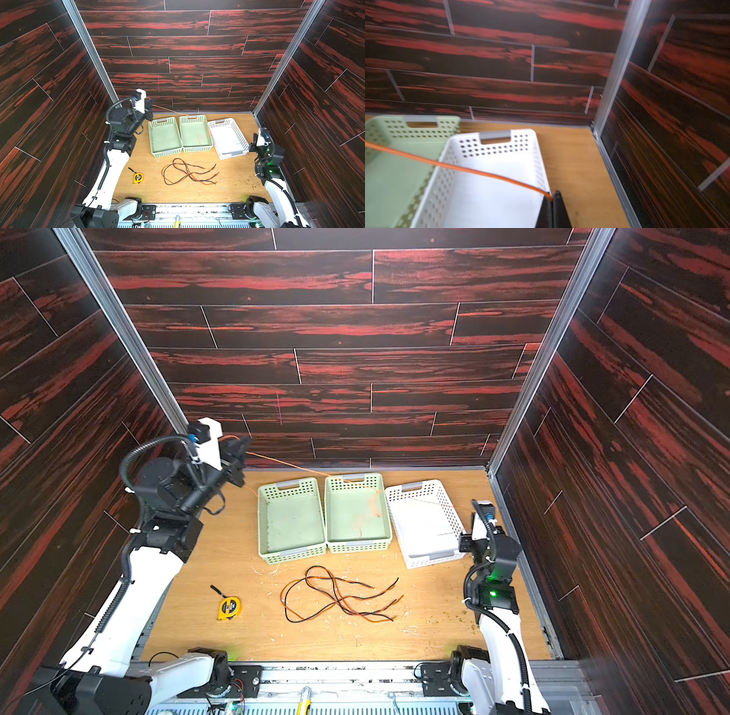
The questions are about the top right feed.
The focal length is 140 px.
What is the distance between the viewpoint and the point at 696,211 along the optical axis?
0.225 metres

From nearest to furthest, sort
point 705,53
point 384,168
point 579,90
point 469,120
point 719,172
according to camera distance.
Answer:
1. point 719,172
2. point 705,53
3. point 384,168
4. point 579,90
5. point 469,120

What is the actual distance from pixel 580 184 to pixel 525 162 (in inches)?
6.17

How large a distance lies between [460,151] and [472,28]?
12.56 inches

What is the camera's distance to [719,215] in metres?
0.195

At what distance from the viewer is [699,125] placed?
230 mm

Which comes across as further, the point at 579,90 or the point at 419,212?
the point at 579,90

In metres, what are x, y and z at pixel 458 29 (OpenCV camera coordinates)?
(-0.249, -0.221, 0.412)

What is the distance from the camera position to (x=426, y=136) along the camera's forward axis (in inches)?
16.72

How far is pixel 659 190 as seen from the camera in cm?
29.6

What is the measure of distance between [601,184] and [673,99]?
25.0 cm

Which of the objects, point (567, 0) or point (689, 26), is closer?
point (689, 26)

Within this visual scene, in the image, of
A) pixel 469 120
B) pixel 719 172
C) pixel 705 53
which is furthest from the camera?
pixel 469 120

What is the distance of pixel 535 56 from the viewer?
458mm

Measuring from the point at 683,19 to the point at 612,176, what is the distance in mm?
409

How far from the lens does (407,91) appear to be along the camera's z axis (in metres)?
0.509

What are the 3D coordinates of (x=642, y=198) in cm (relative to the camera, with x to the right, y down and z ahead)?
(23.6, 19.7, 34.4)

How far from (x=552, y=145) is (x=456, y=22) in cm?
43.5

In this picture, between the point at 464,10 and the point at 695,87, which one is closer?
the point at 695,87

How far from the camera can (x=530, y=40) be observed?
0.435 meters

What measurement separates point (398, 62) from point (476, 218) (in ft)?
1.633

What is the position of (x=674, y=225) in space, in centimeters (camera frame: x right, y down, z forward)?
(24.0, 20.0, 26.0)

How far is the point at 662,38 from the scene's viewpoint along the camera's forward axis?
321 mm
